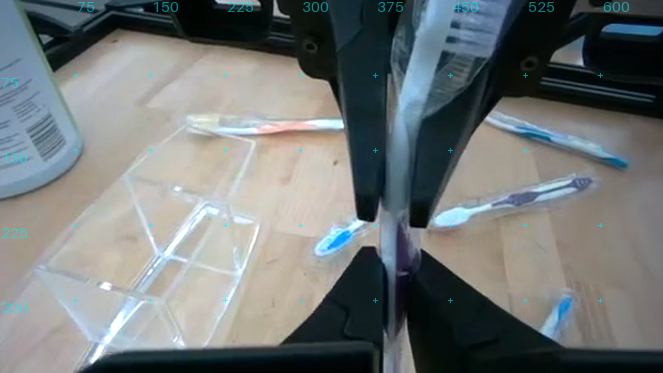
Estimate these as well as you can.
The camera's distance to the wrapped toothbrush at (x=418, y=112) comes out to 8 cm.
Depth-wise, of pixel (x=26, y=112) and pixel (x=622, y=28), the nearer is pixel (x=622, y=28).
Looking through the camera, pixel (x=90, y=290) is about 28 cm away.
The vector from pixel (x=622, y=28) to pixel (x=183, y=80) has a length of 43 cm.
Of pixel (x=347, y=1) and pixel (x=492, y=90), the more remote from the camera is pixel (x=492, y=90).
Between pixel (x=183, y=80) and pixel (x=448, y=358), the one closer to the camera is pixel (x=448, y=358).
